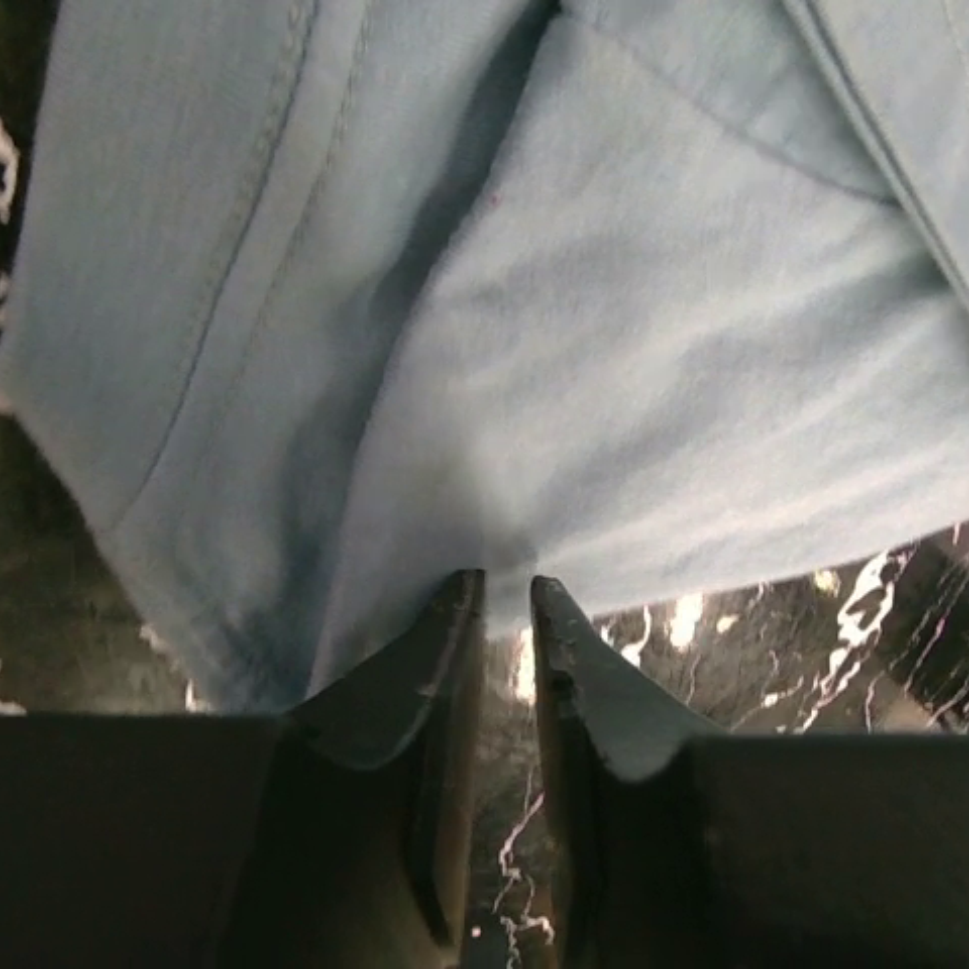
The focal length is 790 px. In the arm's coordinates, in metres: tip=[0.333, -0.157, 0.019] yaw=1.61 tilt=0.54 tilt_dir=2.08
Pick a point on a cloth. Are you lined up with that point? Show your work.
Cloth: pixel (640, 301)
Going straight down, the gripper lands at: (504, 591)
Gap right in the picture ≈ 0.022 m
Gap up in the picture ≈ 0.055 m
Picture right, in the arm's axes = (cos(yaw), sin(yaw)) = (cos(1.61), sin(1.61)) = (-0.039, 0.999)
Picture up, in the arm's axes = (-sin(yaw), cos(yaw)) = (-0.999, -0.039)
Move = gap right * picture right + gap up * picture up = 0.022 * (-0.039, 0.999) + 0.055 * (-0.999, -0.039) = (-0.056, 0.020) m
Target = tip + move = (0.333, -0.157) + (-0.056, 0.020) = (0.277, -0.137) m
Distance to move = sqrt((-0.056)^2 + 0.020^2) = 0.059 m
Lined up (within 0.02 m)? 0.059 >= 0.02, so no
